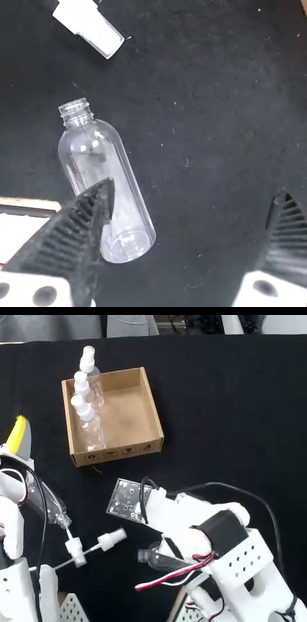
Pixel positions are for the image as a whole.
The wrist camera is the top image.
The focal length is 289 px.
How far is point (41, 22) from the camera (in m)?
0.184
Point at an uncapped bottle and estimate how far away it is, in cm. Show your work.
Location: (94, 150)
Edge pixels: (71, 102), (134, 259)
Size in pixels = sqrt((134 - 71)^2 + (259 - 102)^2) = 169 px
Physical size ≈ 11.4 cm
Distance = focal length * physical size / size in pixels = 289 * 11.4 / 169 = 19.5 cm
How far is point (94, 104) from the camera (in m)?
0.200
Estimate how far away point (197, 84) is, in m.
0.209
